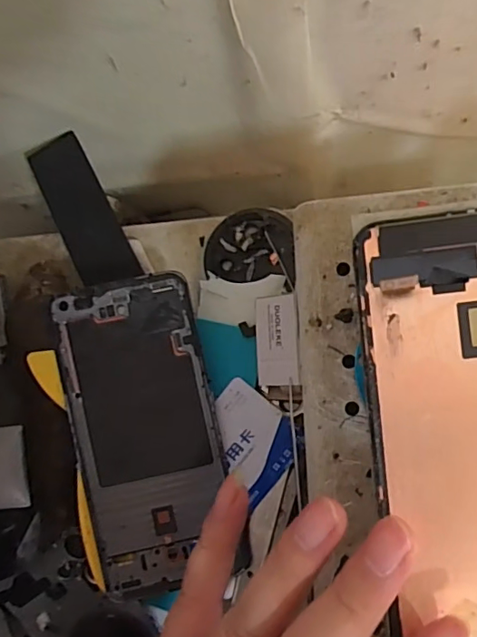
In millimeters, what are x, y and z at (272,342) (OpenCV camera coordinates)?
(19, 14, 277)

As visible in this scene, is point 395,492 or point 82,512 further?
point 82,512

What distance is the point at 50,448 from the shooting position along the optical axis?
0.30 meters

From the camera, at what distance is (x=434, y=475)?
0.481 ft

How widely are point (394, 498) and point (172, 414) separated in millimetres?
151

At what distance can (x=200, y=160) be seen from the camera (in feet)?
1.26

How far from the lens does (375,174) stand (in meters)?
0.40

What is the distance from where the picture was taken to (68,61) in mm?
305

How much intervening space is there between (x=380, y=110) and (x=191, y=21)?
119 mm

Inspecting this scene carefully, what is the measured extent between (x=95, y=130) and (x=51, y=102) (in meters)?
0.03

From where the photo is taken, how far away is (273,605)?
14.9cm

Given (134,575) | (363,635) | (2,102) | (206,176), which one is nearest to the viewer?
(363,635)

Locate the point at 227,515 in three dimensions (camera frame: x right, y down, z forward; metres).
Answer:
(-0.004, 0.073, 0.186)

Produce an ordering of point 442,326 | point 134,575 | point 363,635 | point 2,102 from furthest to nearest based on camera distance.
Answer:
1. point 2,102
2. point 134,575
3. point 442,326
4. point 363,635

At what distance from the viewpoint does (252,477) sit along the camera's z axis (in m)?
0.27

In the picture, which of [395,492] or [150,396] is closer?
[395,492]

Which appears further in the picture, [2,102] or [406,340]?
[2,102]

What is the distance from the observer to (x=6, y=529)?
29.1cm

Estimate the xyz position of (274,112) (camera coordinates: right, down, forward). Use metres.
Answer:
(0.023, -0.117, 0.321)

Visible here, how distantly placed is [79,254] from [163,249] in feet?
0.16

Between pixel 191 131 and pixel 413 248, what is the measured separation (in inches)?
9.09

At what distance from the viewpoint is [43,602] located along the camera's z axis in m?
0.29

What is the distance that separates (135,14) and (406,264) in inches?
7.49
